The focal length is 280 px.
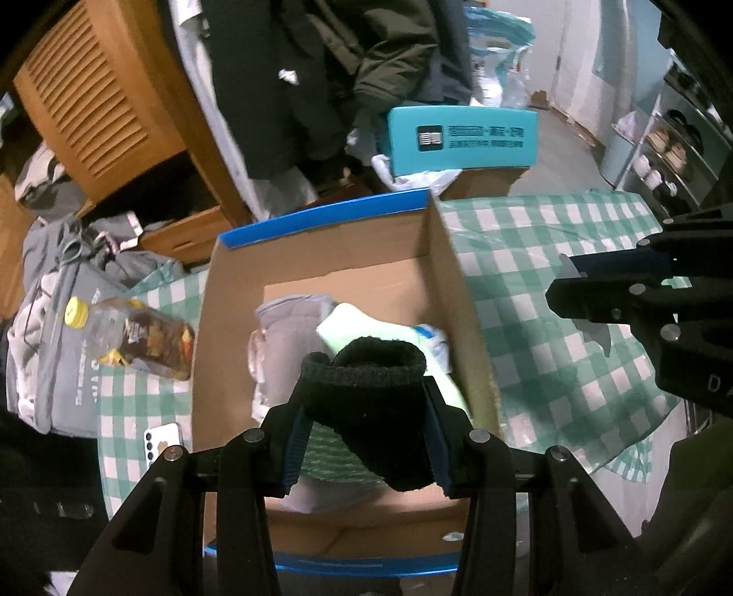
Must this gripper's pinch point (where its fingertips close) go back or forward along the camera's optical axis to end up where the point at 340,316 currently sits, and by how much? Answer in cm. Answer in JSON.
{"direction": "forward", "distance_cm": 12.6}

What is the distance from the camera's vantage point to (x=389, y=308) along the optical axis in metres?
0.316

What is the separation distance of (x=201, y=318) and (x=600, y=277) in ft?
0.921

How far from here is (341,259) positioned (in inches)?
12.59

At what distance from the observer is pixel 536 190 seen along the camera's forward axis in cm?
87.2

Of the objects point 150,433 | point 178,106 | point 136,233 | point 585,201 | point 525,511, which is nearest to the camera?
point 525,511

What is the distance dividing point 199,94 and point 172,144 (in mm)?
140

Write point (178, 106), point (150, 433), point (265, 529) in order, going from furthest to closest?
point (178, 106) > point (150, 433) > point (265, 529)

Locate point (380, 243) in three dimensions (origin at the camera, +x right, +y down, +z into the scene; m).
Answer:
(0.017, -0.071, 0.298)

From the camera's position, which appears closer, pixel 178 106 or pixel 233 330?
pixel 233 330

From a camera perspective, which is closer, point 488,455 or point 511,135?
point 488,455

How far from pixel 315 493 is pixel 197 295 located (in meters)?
0.311

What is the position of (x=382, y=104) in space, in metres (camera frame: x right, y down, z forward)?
(0.030, -0.343, 0.381)

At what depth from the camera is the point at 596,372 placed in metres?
0.258

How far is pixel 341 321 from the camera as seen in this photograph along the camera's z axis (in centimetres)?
25.2

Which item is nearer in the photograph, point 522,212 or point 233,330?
point 233,330

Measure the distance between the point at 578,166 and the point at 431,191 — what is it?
4.433 ft

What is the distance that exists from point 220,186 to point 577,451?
88.7 cm

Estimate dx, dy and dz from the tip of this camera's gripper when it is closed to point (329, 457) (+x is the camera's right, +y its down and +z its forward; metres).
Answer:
(-0.029, 0.085, 0.072)

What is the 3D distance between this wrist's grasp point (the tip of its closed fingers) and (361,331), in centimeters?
12.5

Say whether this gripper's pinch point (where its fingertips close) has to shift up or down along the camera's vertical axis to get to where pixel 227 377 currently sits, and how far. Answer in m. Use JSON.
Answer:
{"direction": "down", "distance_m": 0.031}

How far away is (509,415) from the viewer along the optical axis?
249 millimetres

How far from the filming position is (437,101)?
0.423 meters

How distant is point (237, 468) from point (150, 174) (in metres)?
1.108

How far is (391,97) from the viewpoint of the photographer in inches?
14.57

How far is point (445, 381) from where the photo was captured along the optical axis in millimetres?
219

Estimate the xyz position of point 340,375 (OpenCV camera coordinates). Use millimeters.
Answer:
(-8, 22, 91)
